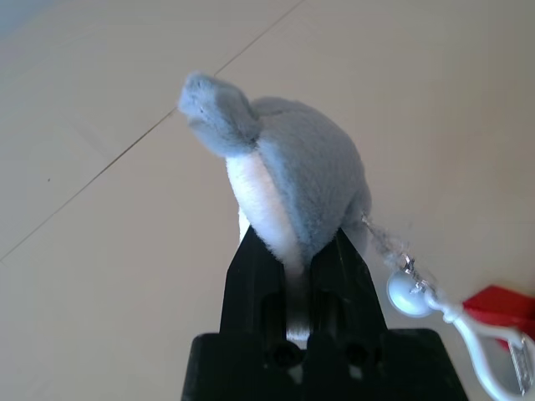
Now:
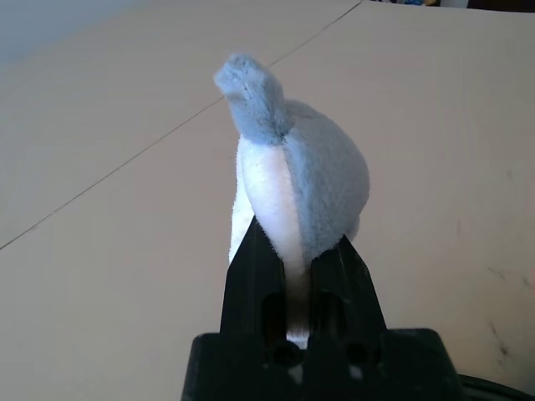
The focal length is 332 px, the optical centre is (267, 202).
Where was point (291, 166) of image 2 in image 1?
moved
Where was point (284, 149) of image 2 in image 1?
moved
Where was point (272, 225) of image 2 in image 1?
moved
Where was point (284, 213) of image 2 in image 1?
moved
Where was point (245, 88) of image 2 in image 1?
moved
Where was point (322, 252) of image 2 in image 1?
on the gripper
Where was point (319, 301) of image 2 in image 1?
on the gripper
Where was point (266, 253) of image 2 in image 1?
on the gripper
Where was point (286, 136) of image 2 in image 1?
moved
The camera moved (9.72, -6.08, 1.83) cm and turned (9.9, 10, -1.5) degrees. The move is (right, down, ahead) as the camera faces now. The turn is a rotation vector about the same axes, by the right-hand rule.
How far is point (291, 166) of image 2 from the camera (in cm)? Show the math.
In image 1: it moved, so can't triangulate
Depth ≈ 8.9 cm
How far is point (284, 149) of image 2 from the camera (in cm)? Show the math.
In image 1: it moved, so can't triangulate
Depth ≈ 9.0 cm
